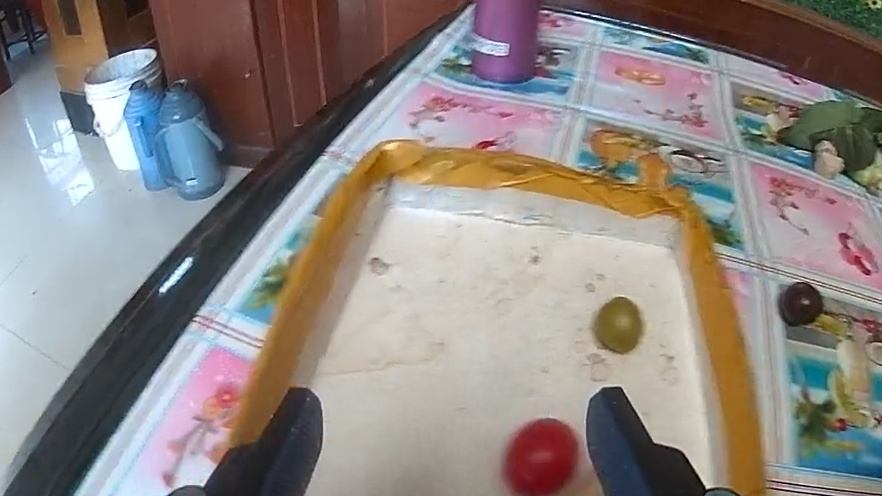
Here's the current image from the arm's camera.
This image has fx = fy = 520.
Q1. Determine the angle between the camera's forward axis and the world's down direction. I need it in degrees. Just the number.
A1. 47

